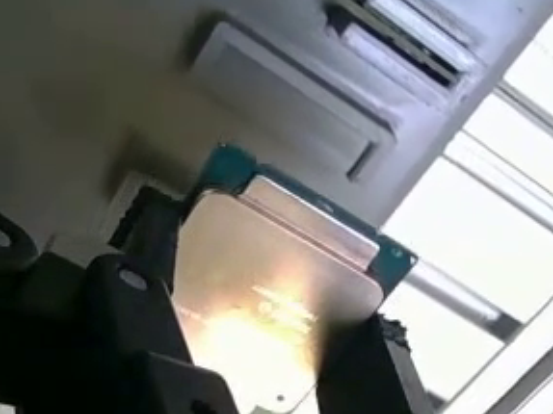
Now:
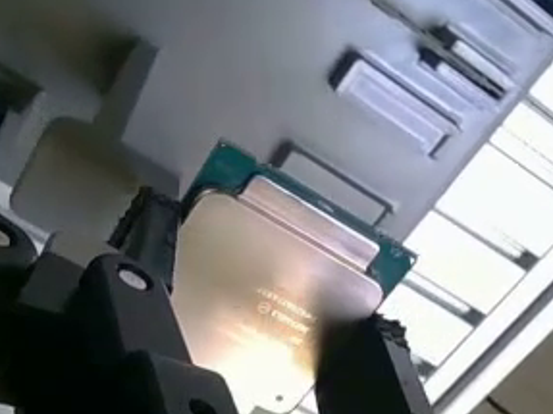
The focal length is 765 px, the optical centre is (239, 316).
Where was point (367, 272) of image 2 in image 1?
moved
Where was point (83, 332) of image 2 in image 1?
on the gripper
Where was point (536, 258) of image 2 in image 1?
[521, 325]
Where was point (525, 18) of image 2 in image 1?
out of view
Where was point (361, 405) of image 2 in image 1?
on the gripper
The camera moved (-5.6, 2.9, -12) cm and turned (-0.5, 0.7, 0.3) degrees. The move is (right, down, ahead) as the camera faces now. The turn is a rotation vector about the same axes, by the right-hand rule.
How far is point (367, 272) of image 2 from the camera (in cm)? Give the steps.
Same point in image 1: it moved, so can't triangulate
Depth by eye ≈ 14.4 cm
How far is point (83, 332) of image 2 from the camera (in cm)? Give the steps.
Same point in image 1: it moves with the camera, so can't triangulate
Depth by eye ≈ 10.1 cm
